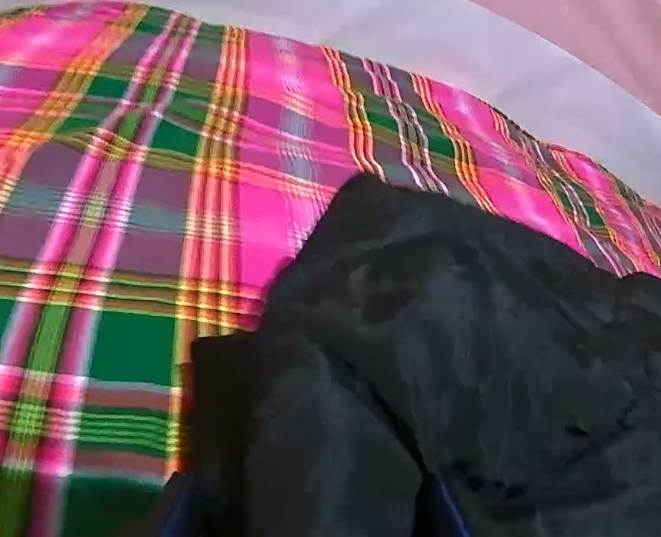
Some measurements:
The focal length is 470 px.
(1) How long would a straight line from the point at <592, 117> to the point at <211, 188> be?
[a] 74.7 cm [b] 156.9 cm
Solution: [a] 74.7 cm
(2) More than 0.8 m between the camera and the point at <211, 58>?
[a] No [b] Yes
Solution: [a] No
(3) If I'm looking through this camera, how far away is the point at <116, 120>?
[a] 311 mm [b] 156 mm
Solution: [a] 311 mm
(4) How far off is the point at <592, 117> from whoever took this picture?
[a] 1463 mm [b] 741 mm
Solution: [b] 741 mm
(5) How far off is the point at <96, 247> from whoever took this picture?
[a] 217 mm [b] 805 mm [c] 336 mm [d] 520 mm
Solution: [a] 217 mm
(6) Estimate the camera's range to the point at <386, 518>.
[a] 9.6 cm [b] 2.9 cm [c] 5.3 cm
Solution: [a] 9.6 cm
